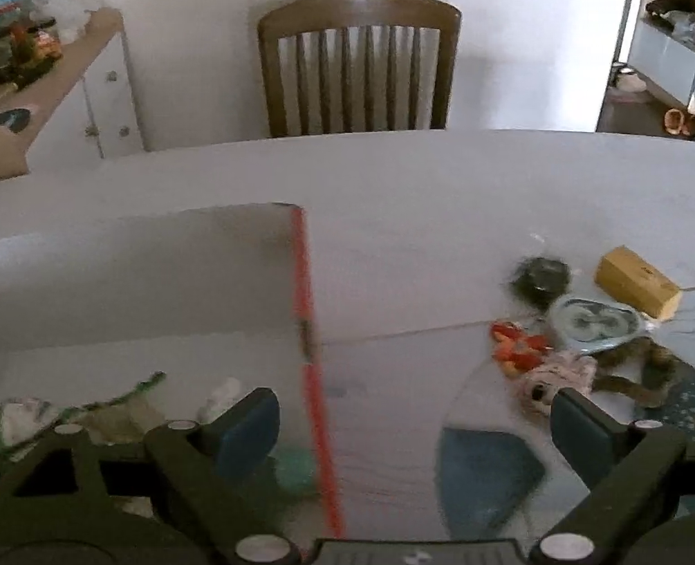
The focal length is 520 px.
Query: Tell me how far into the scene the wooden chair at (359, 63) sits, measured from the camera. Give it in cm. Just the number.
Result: 110
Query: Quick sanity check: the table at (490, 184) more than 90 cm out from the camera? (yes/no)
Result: No.
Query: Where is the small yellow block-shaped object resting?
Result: It is resting on the table, next to a cluster of other small items.
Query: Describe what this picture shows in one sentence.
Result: A dark two-fingered gripper faces a pale table holding a red-edged open container on the left and a cluster of small objects on the right, with a wooden chair at the far side.
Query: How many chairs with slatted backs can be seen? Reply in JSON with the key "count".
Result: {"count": 1}
